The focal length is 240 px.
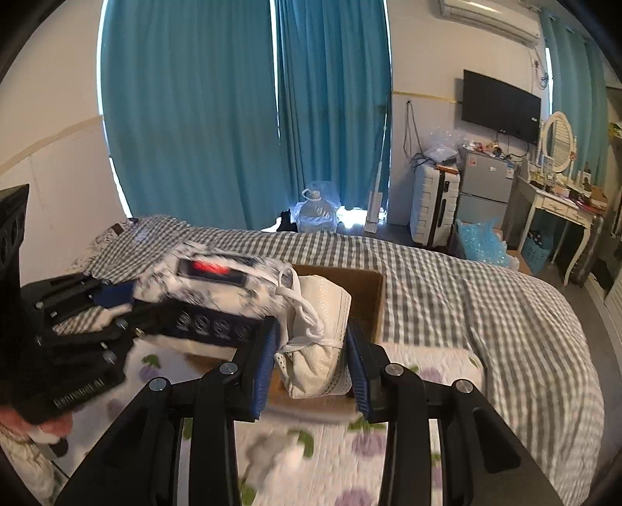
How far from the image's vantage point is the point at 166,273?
5.78 inches

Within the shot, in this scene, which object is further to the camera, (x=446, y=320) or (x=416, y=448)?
(x=446, y=320)

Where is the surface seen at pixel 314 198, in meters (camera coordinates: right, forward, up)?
(0.027, 1.497, 0.398)

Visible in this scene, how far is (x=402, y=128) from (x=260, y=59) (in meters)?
1.23

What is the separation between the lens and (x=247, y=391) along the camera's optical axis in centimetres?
6.8

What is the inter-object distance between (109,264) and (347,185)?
188.6 centimetres

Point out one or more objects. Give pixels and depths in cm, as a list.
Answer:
- white sneaker (318, 342): 10.2 cm

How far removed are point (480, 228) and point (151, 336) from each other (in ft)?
5.09

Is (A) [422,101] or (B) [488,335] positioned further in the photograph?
(A) [422,101]

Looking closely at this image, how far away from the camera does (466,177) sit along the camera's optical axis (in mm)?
1249

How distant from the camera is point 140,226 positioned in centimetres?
74.8

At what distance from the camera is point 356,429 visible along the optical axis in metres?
0.25

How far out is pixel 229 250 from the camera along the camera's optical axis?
565mm

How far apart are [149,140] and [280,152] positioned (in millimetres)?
1277

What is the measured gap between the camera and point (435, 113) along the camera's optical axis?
4.528ft

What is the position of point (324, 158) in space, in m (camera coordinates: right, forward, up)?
(0.127, 1.980, 0.903)

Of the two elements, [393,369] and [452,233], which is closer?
[393,369]

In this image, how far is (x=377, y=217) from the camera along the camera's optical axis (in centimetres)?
190.9
